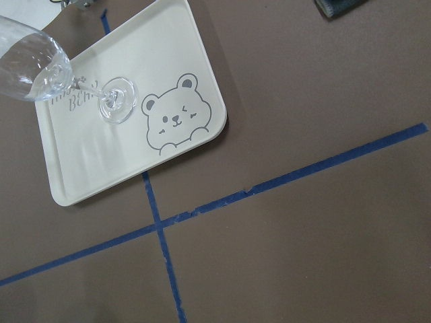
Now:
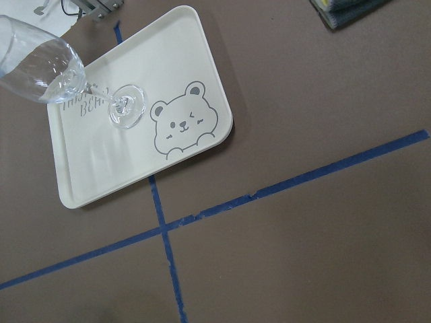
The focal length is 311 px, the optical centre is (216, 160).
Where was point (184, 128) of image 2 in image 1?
[176, 122]
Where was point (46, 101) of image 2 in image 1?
[33, 99]
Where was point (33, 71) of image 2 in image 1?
[16, 68]
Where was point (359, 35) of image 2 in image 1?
[356, 24]
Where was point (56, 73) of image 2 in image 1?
[40, 69]
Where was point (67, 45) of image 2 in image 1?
[50, 39]
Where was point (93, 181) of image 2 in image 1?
[86, 177]
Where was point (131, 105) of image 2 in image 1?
[122, 98]
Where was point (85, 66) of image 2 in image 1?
[71, 59]
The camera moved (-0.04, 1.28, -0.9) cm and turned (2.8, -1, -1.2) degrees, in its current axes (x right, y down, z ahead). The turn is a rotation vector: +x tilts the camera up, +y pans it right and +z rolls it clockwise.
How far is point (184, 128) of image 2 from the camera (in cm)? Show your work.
In image 1: (176, 122)
Lens distortion: small
Without the rotation = (176, 122) rotated by (-2.8, 1, 1.2) degrees = (182, 137)
Shift in y = 137 − 128 = 9 px, too small to triangulate
Estimated depth ≈ 42.9 cm
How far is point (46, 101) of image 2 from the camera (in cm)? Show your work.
In image 1: (33, 99)
Lens distortion: small
Without the rotation = (33, 99) rotated by (-2.8, 1, 1.2) degrees = (43, 111)
Shift in y = 111 − 101 = 10 px
Pixels from centre = 111 − 160 = -49 px
Depth = (focal length × move down − pixels from centre × move ahead) ÷ shift = (311 × 1.28 − (-49) × (-0.9)) ÷ 10 = (398.08 − 44.1) ÷ 10 = 353.98 ÷ 10 = 35.4 cm
